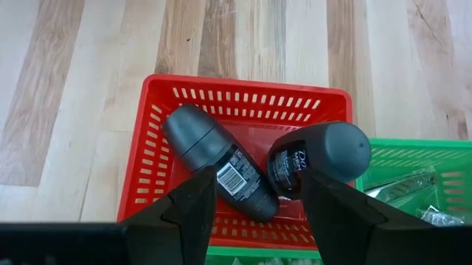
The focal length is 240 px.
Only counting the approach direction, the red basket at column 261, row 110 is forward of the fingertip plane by 104 mm.
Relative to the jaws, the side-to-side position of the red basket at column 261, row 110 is 11 mm to the right.
